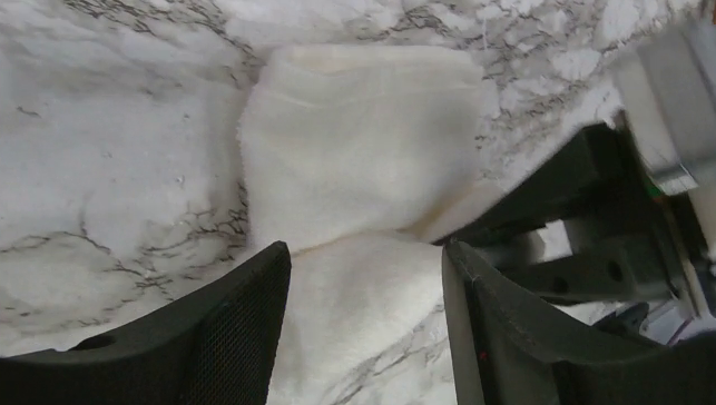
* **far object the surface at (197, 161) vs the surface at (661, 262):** the surface at (197, 161)
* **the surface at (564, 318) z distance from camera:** 8.5 centimetres
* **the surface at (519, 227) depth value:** 21.9 centimetres
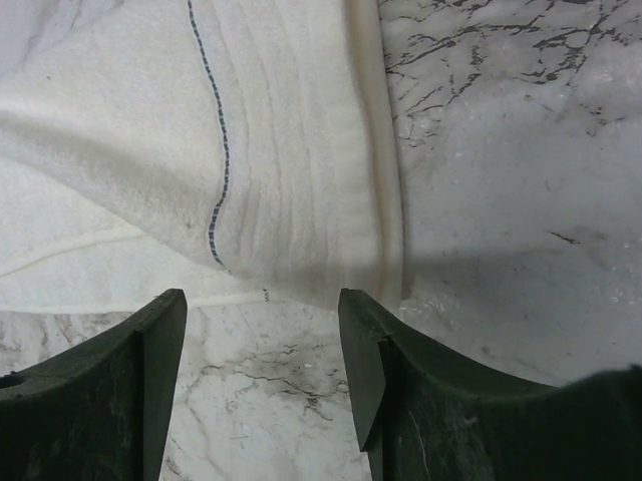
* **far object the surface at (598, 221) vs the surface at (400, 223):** the surface at (400, 223)
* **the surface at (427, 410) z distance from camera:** 6.7 centimetres
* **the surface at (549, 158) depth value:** 13.6 centimetres
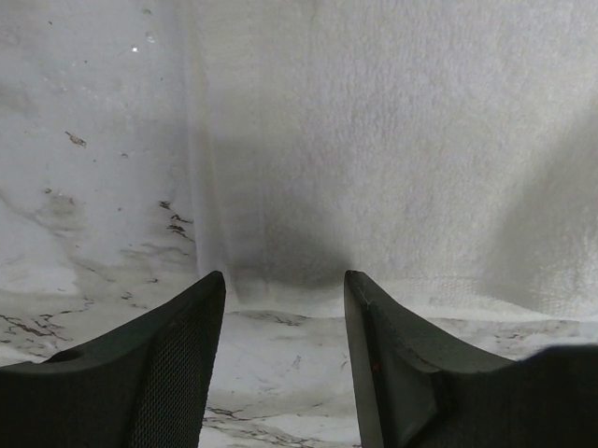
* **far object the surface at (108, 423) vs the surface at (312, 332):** the surface at (312, 332)
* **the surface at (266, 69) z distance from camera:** 11.8 centimetres
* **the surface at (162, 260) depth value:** 15.2 centimetres
